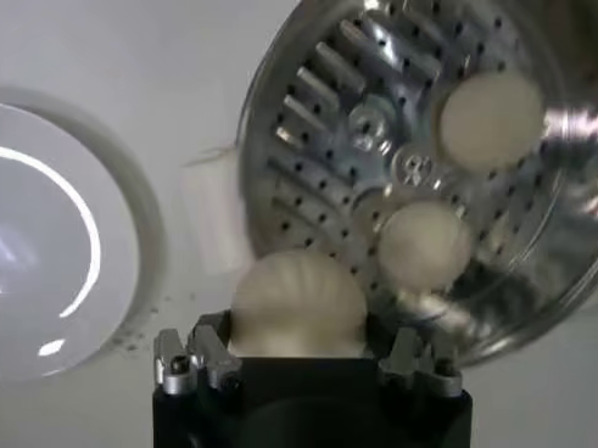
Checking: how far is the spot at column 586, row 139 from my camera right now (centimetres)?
32.7

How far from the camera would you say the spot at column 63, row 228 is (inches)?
17.3

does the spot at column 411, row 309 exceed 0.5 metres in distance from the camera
No.

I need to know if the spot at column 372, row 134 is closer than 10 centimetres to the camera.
No.

